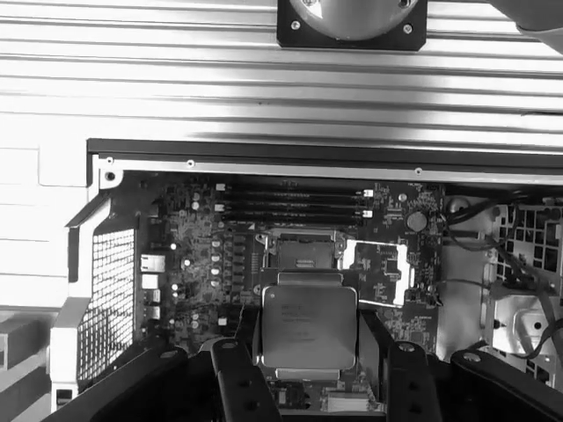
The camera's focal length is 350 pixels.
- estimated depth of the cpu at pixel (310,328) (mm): 158
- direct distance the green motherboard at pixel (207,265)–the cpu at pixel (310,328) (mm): 226
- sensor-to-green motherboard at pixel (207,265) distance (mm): 365
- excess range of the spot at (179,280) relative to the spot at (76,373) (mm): 145
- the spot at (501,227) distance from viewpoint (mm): 370
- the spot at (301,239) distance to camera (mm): 363
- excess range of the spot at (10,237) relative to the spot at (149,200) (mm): 84
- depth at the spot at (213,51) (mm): 217
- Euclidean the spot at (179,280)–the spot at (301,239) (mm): 135
